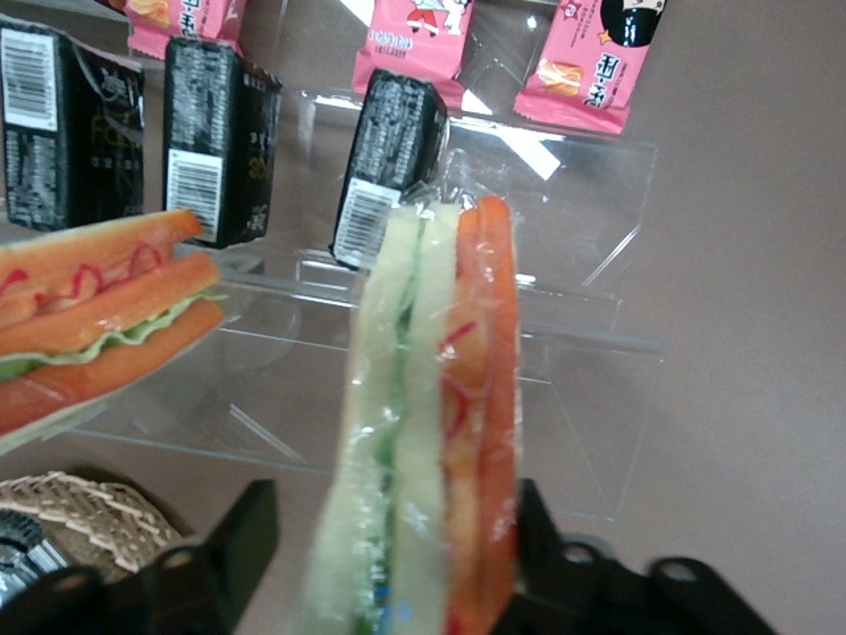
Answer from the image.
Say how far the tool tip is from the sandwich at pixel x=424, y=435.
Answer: 3.3 cm
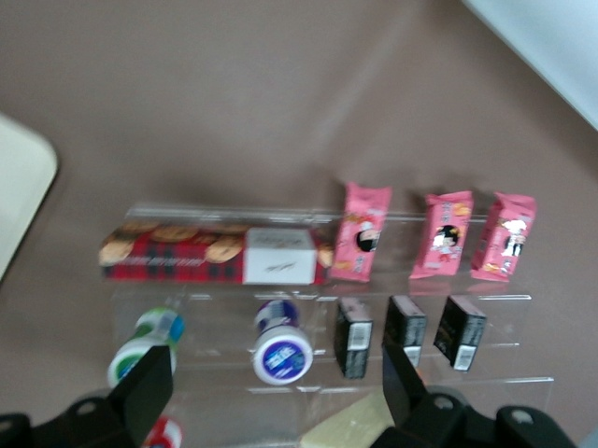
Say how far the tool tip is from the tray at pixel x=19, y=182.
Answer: 44.7 cm
